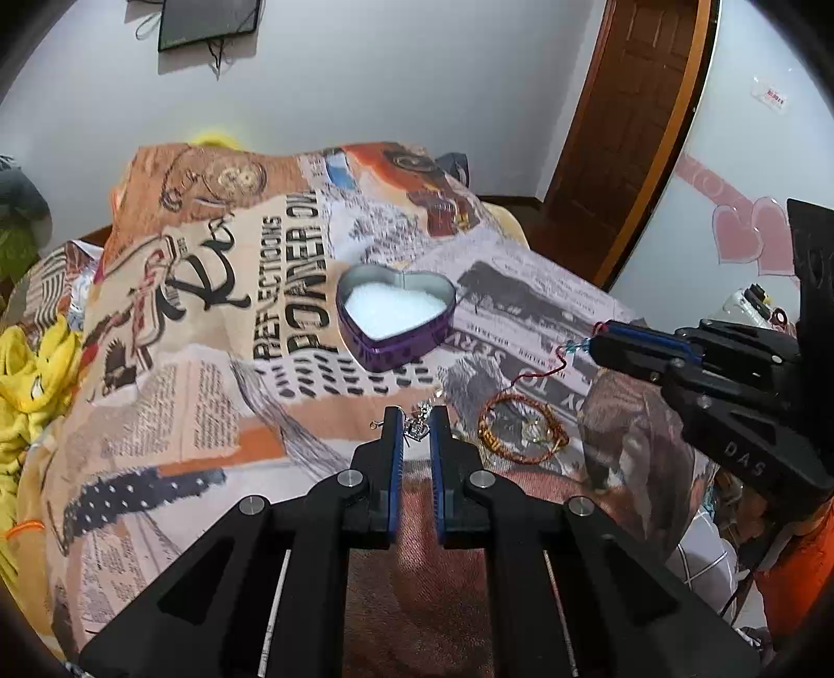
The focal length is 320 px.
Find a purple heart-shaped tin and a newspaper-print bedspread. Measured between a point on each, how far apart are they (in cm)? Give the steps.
Purple heart-shaped tin: at (386, 354), depth ≈ 23.0 cm
Newspaper-print bedspread: at (221, 387), depth ≈ 17.5 cm
Offset across the image ≈ 10.4 cm
Depth offset = 23.0 - 17.5 = 5.5 cm
Total distance = sqrt(offset across the image^2 + depth offset^2) = sqrt(10.4^2 + 5.5^2) = 11.8 cm
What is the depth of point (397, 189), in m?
0.599
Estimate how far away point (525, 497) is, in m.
0.071
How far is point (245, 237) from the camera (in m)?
0.310
